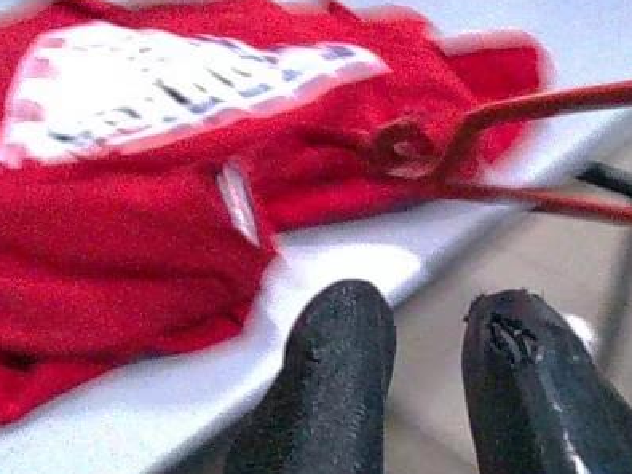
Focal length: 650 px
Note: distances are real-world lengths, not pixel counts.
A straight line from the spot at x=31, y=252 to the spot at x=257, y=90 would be 182 millimetres long.
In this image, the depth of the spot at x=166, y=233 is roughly 256 millimetres.
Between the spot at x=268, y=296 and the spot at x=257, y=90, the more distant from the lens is the spot at x=257, y=90.
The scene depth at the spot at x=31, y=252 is 267 millimetres.
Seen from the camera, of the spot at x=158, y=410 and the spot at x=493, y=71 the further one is the spot at x=493, y=71.
